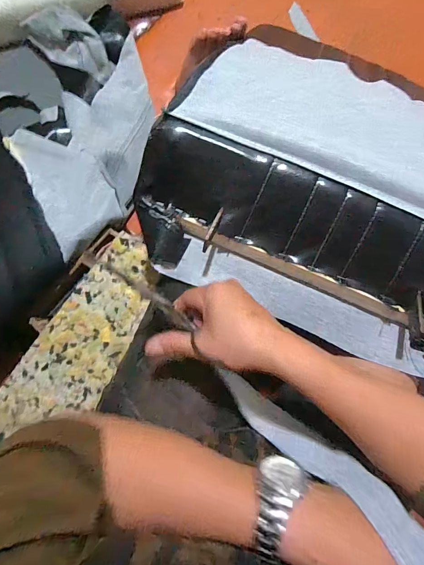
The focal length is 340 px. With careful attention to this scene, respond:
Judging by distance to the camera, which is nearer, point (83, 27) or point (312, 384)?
point (312, 384)

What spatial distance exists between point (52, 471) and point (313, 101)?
486 mm

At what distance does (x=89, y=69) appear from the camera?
68.7cm

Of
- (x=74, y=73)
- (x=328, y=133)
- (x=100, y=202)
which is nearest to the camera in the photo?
(x=328, y=133)

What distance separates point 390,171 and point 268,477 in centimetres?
35.3

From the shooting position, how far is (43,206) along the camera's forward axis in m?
0.62

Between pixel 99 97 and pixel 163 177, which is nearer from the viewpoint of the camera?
pixel 163 177

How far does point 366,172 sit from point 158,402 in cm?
36.6

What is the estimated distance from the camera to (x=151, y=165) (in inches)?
16.32

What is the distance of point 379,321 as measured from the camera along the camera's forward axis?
44.7 centimetres

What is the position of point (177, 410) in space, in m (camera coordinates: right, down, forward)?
(-0.036, 0.140, 0.426)

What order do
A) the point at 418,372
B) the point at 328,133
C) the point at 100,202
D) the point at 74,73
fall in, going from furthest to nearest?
the point at 74,73 → the point at 100,202 → the point at 418,372 → the point at 328,133

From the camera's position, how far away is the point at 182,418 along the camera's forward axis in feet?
1.39

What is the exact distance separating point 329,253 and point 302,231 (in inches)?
1.78

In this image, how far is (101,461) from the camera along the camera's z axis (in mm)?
320

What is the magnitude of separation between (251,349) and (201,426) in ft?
0.47

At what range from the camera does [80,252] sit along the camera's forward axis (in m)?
0.64

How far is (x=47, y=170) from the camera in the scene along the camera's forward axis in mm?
642

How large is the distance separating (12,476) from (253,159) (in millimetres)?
364

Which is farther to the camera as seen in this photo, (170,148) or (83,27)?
(83,27)

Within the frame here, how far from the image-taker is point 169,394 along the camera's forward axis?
428mm

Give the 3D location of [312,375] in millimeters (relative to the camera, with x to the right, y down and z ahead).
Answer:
(95, 82, 321)

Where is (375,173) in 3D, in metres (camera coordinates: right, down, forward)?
(0.203, -0.134, 0.383)
